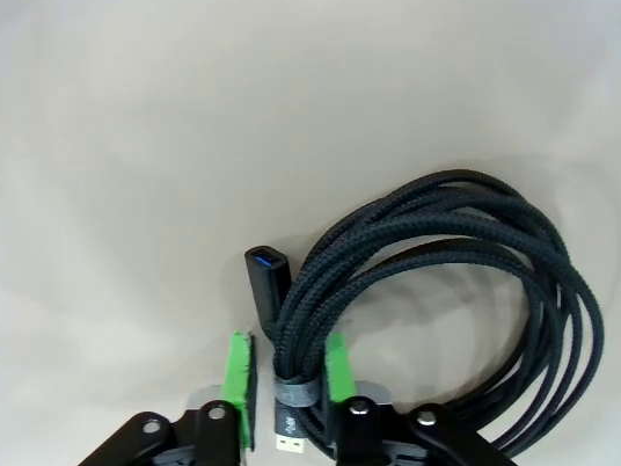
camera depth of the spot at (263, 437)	0.171 metres.
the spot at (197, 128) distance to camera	0.133 metres.
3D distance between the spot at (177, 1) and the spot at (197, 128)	0.045 metres.
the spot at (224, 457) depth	0.082 metres.
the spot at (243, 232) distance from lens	0.145 metres.
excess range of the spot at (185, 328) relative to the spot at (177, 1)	0.033 metres.
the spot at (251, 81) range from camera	0.131 metres.
